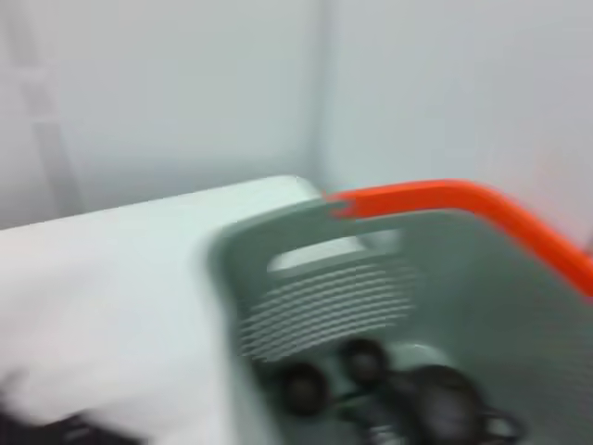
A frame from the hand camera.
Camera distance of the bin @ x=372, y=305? 50.6 cm.
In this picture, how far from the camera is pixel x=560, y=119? 42.3 cm.
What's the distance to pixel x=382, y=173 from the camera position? 67.7 cm.
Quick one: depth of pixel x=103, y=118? 65.5 cm.
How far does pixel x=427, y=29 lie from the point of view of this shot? 53.2 cm.
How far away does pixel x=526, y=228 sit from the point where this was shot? 42.5 cm.
